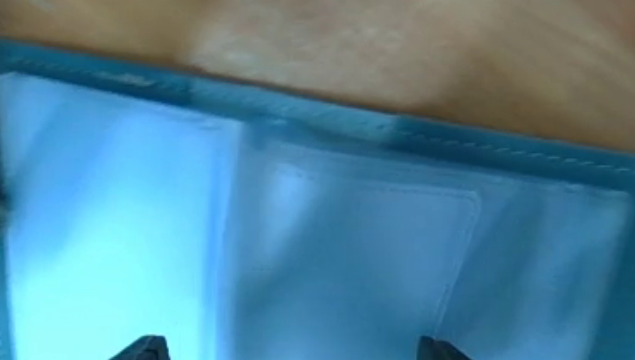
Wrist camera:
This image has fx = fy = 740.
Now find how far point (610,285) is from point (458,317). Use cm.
2.9
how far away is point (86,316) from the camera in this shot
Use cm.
17.7
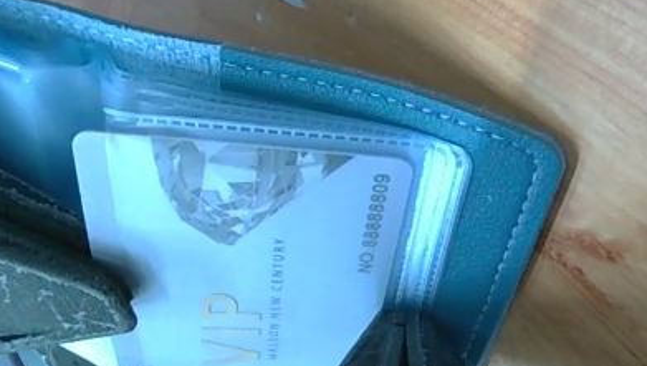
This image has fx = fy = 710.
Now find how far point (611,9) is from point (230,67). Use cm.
6.0
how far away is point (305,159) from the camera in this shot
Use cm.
11.9
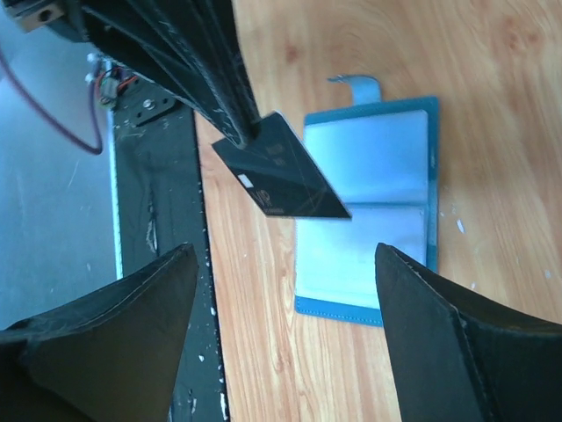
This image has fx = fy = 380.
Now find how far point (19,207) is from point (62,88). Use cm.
17.8
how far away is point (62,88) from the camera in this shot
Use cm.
49.7
